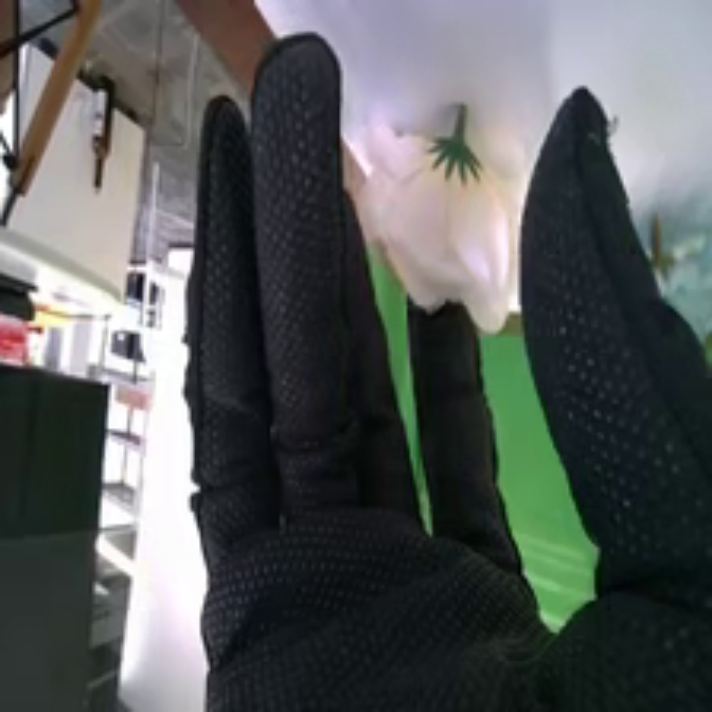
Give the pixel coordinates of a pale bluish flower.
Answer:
(691, 284)

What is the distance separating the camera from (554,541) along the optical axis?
102.5 cm

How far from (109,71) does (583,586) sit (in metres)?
2.161

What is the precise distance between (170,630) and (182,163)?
1996 mm

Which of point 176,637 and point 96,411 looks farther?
point 176,637

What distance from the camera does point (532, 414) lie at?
3.552ft

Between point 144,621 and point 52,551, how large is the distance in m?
2.747

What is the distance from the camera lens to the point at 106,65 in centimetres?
158.6

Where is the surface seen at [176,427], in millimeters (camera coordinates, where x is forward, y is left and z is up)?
(2952, 1513, -343)

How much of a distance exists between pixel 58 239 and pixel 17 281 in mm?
1287

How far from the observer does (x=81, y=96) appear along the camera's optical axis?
165.4 cm

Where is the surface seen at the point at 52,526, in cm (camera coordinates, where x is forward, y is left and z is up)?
(61.2, 52.9, -16.7)

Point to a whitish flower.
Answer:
(421, 230)

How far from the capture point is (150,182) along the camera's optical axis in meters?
2.306

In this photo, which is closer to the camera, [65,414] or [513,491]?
[65,414]

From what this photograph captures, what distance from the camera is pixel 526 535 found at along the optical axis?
105.7cm

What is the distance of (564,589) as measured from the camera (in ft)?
3.292

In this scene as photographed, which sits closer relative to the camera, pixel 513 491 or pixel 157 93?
pixel 513 491

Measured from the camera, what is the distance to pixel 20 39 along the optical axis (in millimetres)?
613
